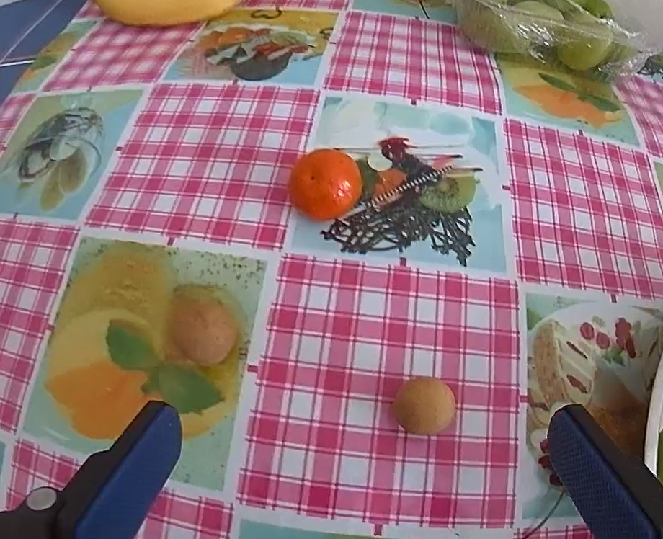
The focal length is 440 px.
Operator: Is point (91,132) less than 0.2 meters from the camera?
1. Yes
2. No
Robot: 2.
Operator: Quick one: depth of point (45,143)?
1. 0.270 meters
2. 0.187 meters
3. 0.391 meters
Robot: 1.
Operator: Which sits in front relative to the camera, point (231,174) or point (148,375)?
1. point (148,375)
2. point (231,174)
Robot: 1.
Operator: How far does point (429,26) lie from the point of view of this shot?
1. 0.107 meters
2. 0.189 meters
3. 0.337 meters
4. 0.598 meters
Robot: 3.
